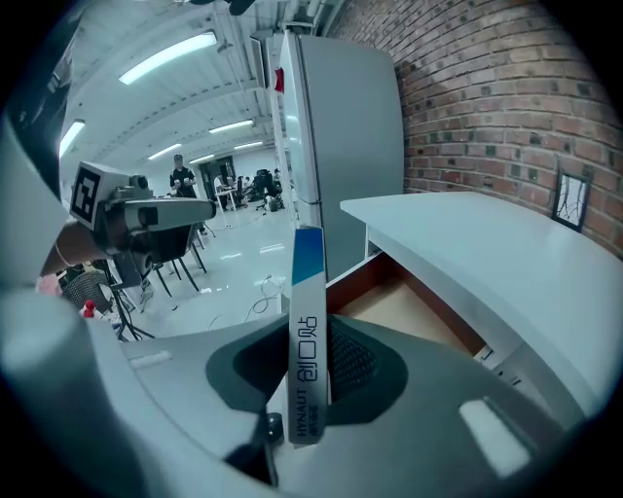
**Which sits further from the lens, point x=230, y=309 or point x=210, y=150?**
I think point x=210, y=150.

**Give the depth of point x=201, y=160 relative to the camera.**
About 10.8 ft.

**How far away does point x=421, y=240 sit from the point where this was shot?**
Somewhere near 0.4 ft.

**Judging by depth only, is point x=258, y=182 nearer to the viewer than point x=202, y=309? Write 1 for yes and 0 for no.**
0

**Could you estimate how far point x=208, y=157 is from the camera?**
Point x=208, y=157 sits about 10.9 ft away.

